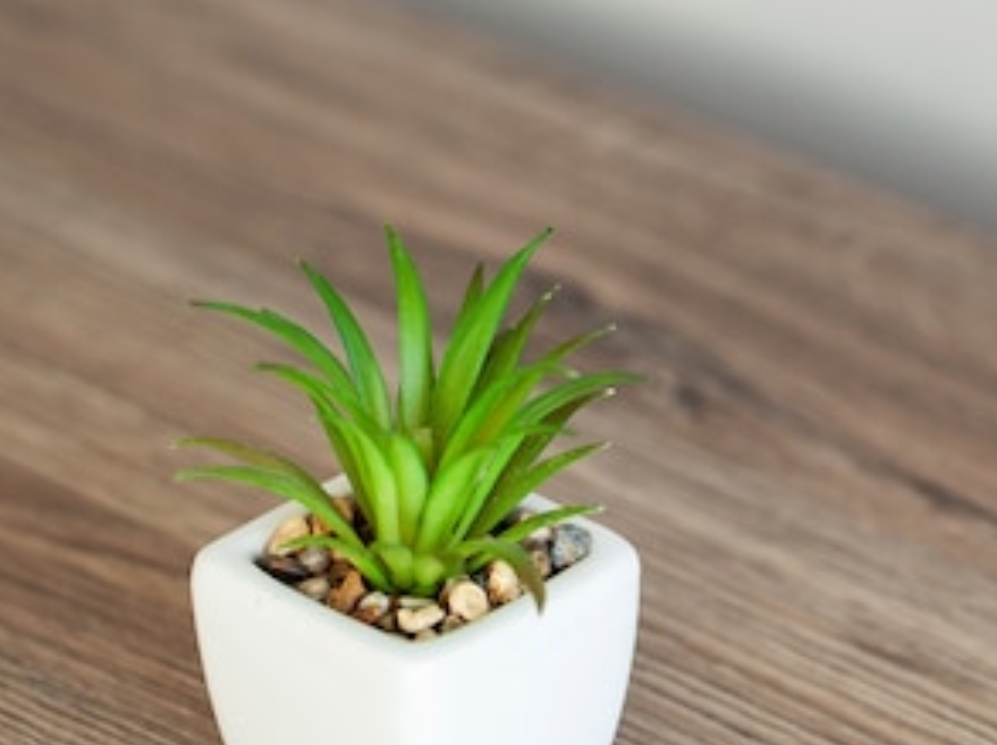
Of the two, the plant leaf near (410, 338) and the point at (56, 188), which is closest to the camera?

The plant leaf near (410, 338).

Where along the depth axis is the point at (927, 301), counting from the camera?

36.8 in.

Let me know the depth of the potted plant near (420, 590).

28.0 in.

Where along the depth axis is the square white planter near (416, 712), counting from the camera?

27.5 in.

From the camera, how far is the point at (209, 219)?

36.8 in.

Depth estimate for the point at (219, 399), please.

34.1 in.

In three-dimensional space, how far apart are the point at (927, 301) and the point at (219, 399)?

6.6 in.

